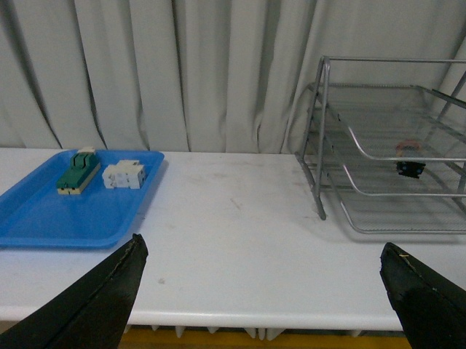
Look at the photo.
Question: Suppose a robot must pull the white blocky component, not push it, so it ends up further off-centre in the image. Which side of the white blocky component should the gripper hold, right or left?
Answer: left

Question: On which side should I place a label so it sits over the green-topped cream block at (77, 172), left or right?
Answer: left

